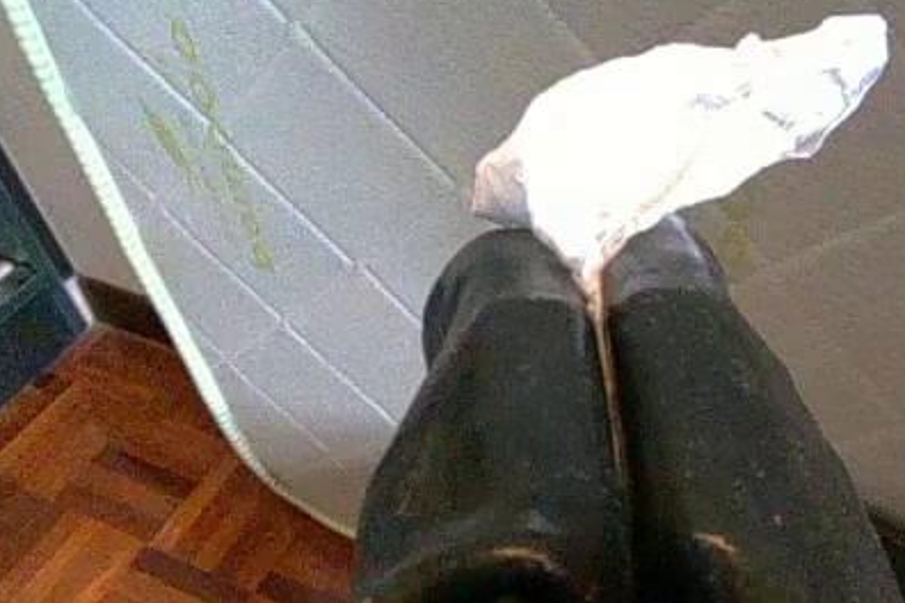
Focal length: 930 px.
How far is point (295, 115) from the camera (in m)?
0.438
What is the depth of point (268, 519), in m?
0.826
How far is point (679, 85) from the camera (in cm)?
9.3
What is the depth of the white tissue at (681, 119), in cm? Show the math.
Physical span: about 1.7 cm
Endpoints: (641, 56), (728, 192)
Span in pixels = sqrt((728 - 641)^2 + (192 - 56)^2) = 161 px
Distance = focal length * physical span / span in pixels = 930 * 1.7 / 161 = 9.8 cm
